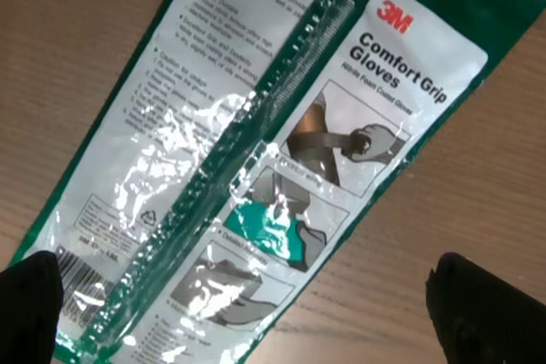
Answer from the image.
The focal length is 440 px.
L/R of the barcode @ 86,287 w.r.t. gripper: left
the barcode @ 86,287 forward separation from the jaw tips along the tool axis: 9 centimetres
